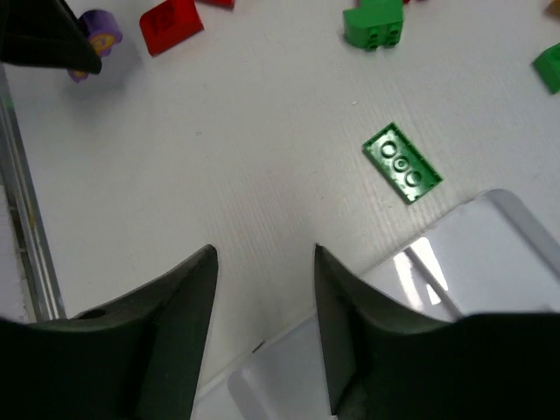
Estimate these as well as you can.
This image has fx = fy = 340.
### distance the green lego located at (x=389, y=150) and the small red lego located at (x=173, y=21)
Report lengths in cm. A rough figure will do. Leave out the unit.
24

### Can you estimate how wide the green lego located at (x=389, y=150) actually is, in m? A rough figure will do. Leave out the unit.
0.03

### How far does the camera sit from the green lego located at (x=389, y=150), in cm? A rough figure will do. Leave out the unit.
29

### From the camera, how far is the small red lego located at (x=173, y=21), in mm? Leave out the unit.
331

